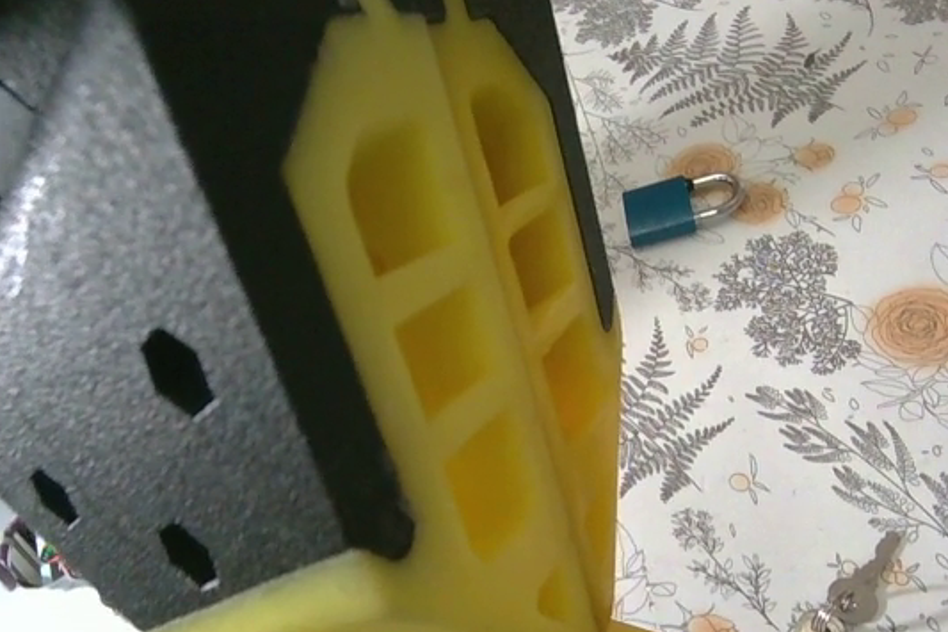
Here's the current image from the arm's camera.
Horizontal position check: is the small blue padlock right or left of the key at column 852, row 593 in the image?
left

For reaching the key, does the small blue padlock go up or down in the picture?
down

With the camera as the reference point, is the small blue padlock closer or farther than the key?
farther

